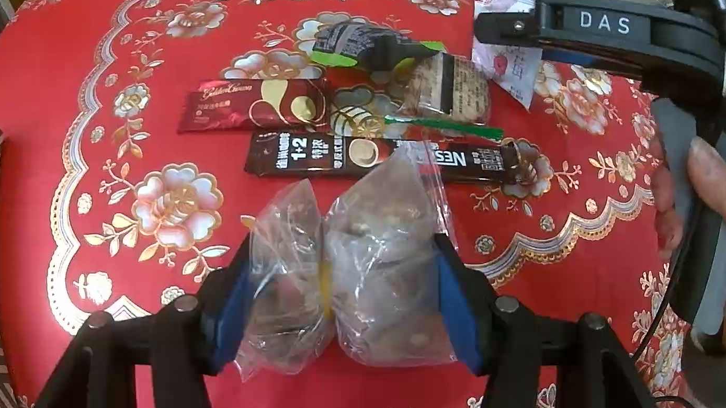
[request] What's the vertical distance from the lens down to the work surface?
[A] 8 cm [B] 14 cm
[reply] B
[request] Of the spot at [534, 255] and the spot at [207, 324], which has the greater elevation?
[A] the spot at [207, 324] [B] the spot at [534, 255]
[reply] A
